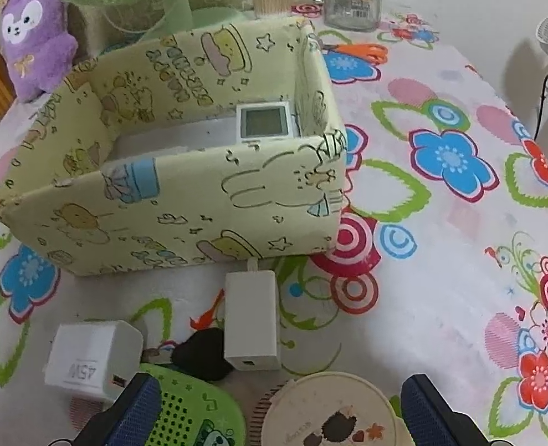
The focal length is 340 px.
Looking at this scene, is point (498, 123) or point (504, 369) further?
point (498, 123)

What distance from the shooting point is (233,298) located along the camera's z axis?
0.170 m

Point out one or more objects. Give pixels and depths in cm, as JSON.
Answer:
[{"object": "white digital display", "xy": [266, 120], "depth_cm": 26.2}, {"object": "flowered tablecloth", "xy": [449, 294], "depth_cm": 19.6}, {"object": "round cream compact", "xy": [330, 439], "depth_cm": 14.9}, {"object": "white adapter", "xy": [252, 320], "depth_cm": 16.3}, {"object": "yellow cartoon-print box", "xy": [171, 216], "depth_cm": 17.0}, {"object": "black fob", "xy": [203, 353], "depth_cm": 18.8}]

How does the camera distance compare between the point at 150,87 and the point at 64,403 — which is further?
the point at 150,87

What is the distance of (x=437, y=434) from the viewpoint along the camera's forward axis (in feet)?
0.235

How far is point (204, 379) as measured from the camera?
180 mm

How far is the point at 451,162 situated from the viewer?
26.0 centimetres

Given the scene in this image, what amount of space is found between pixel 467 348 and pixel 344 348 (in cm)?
7.9

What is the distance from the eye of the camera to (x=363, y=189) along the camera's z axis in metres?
0.249

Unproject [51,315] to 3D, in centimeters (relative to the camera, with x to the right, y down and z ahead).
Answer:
(-17.3, 6.3, 21.6)

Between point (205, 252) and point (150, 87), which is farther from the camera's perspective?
point (150, 87)

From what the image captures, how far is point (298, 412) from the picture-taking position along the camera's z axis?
160 millimetres

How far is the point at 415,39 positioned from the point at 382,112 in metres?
0.208

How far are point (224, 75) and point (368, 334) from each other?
0.222 metres

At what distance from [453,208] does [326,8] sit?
0.344 m

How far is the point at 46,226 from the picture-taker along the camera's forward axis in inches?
6.51

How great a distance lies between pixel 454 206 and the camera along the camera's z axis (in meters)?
0.234

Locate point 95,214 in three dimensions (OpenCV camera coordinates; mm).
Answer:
(-93, -8, 162)
